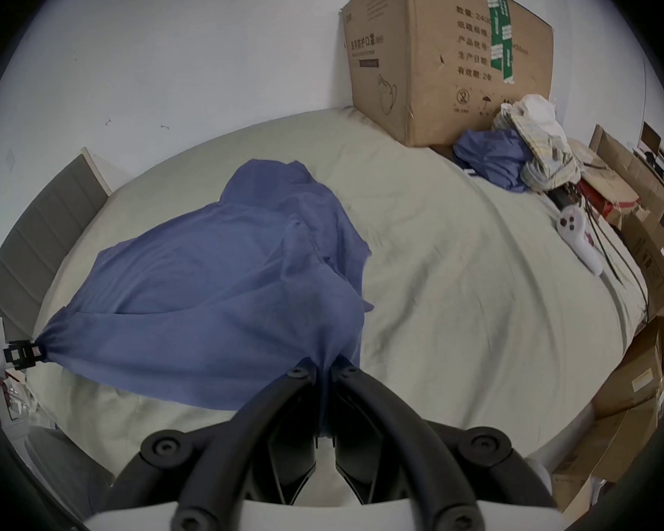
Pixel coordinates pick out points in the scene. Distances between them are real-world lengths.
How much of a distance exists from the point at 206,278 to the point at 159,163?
1.01m

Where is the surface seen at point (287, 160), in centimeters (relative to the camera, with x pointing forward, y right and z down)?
(47.0, -10.5, -24.7)

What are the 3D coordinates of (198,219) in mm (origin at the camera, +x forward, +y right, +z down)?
(323, -229, -79)

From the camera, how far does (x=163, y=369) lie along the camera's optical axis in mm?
179

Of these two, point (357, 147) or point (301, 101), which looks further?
point (301, 101)

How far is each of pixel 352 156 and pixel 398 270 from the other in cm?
32.2

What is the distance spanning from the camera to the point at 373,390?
0.239ft

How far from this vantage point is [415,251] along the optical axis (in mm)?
259

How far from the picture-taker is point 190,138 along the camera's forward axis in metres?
0.85

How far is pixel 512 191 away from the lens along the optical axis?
1.050 ft

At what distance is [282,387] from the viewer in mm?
76

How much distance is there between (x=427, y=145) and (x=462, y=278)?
1.334 feet

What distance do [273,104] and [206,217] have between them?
835 mm

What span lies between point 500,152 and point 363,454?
21.77 inches

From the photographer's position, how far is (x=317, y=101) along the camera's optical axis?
83.1cm

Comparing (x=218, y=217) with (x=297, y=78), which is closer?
(x=218, y=217)

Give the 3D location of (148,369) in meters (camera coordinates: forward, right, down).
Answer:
(0.176, -0.215, 0.123)

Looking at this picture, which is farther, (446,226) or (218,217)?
(218,217)

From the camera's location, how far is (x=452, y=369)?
16.7 cm

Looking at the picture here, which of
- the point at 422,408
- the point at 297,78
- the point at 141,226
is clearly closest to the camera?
the point at 422,408

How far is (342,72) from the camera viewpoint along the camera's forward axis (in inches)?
28.60

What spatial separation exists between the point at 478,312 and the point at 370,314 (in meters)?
0.12

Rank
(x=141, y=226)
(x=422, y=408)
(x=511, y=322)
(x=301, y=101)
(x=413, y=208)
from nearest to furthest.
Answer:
(x=422, y=408) < (x=511, y=322) < (x=413, y=208) < (x=141, y=226) < (x=301, y=101)
